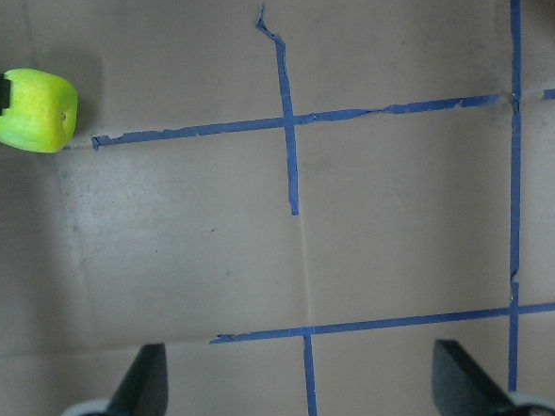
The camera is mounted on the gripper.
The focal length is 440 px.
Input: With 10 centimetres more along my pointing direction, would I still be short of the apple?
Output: Yes
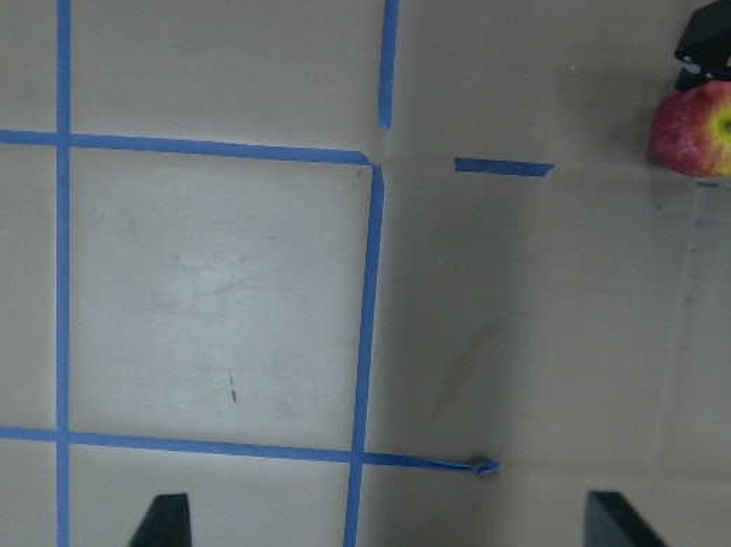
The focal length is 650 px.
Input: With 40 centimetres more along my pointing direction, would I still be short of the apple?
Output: No
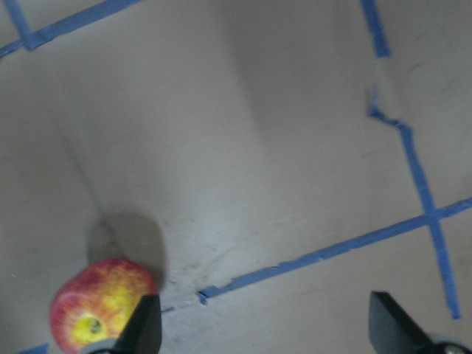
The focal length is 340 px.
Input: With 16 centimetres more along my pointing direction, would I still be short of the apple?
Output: No
